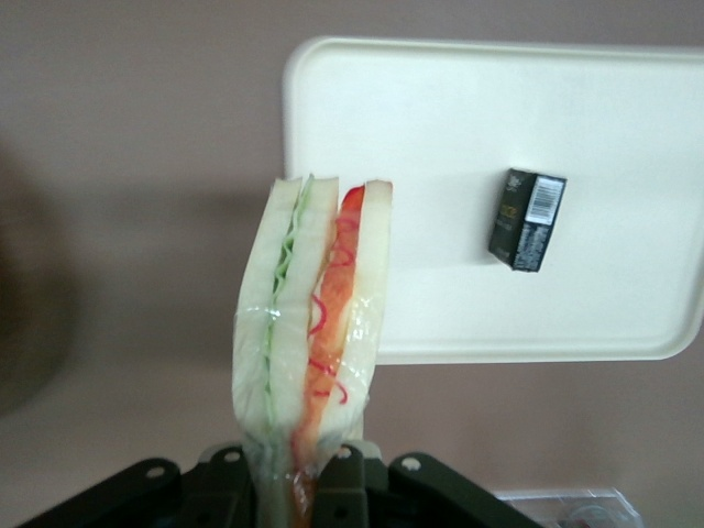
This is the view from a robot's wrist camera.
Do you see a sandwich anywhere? yes
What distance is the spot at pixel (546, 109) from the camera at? That's 341 mm.
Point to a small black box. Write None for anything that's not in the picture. (527, 218)
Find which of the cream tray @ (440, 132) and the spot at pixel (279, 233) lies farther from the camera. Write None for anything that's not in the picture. The cream tray @ (440, 132) is farther.
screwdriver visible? no
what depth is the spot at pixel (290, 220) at The camera is 151 mm from the spot at pixel (290, 220).
